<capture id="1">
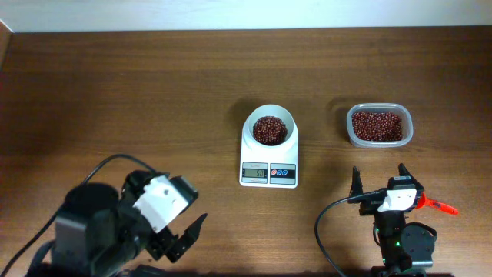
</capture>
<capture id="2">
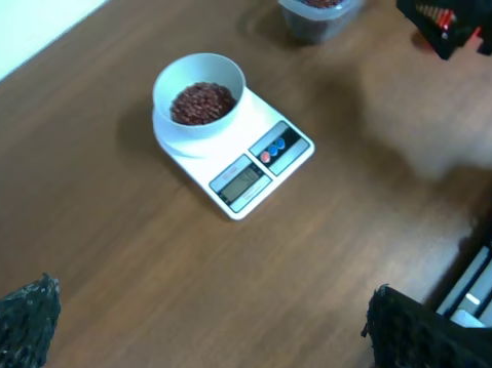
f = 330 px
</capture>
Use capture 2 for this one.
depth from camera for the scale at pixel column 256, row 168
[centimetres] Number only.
44.8
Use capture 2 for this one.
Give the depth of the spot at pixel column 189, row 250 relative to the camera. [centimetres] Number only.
42.6
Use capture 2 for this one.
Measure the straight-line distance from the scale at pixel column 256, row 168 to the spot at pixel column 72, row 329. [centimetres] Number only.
30.7
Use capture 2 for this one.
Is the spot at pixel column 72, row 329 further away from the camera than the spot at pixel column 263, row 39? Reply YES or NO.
NO
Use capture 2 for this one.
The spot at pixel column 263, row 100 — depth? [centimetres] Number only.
48.6
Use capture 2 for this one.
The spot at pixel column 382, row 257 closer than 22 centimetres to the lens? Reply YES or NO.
NO
